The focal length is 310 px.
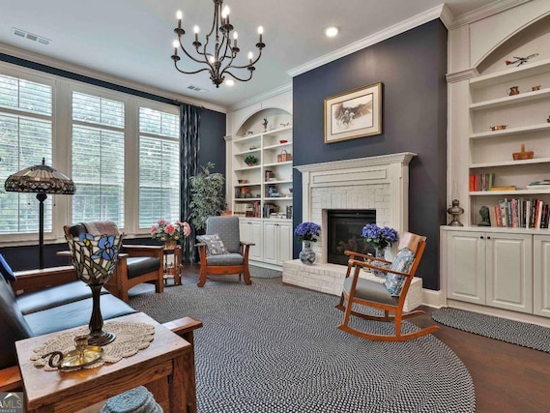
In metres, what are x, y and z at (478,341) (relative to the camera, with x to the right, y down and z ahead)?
(1.70, 1.13, 2.58)

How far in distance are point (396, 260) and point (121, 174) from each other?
4555mm

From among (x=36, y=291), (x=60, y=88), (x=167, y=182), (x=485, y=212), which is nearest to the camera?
(x=36, y=291)

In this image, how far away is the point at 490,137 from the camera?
3530mm

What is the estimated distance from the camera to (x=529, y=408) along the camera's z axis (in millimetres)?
1733

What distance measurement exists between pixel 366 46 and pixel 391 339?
3521 millimetres

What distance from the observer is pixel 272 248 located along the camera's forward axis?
5457 mm

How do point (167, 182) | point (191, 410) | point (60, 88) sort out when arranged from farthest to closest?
point (167, 182) > point (60, 88) > point (191, 410)

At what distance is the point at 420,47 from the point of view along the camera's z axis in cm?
358

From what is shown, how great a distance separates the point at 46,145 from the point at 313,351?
4612 mm

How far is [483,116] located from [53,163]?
574 centimetres

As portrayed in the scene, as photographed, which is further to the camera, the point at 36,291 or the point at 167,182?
the point at 167,182

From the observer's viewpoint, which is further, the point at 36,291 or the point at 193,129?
the point at 193,129

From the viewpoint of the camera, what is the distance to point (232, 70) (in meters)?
4.85

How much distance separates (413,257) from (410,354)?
2.42 feet

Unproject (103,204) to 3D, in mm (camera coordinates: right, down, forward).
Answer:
(-2811, -33, 4999)

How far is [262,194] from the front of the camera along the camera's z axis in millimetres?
5849

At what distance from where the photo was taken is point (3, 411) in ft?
3.10

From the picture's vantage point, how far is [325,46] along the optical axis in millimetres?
4182

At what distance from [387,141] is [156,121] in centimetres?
410

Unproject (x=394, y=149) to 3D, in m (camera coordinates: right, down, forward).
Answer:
(1.48, -0.70, 3.80)

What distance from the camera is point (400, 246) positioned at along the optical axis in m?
2.92

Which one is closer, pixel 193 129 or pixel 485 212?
pixel 485 212
